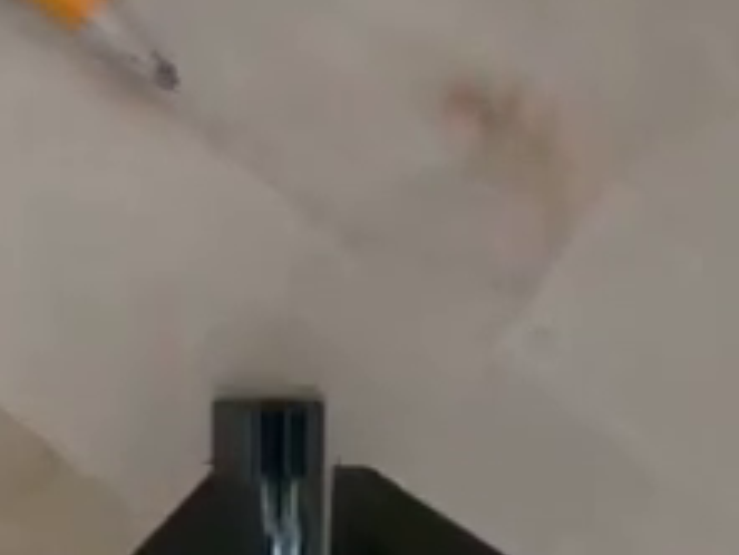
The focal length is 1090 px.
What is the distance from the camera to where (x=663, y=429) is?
0.163 metres

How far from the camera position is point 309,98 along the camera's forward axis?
0.155 metres

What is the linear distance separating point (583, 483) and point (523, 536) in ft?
0.038

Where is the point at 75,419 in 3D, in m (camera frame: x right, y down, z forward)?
(-0.042, 0.020, 0.148)

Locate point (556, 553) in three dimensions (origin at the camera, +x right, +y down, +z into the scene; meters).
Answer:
(0.026, 0.040, 0.160)

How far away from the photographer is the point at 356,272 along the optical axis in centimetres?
15.5

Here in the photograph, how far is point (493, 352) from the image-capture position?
159mm

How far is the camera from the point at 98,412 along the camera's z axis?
0.487 ft

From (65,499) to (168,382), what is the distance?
22 mm

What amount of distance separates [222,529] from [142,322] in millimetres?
69

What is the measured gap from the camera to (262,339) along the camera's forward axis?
15.3 cm

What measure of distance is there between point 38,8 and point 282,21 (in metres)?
0.034

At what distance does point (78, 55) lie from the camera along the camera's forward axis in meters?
0.149

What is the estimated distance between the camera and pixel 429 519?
0.091 m

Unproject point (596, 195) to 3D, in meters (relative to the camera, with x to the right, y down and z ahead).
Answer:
(0.031, -0.011, 0.162)

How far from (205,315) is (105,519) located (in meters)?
0.032

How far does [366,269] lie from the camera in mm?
156
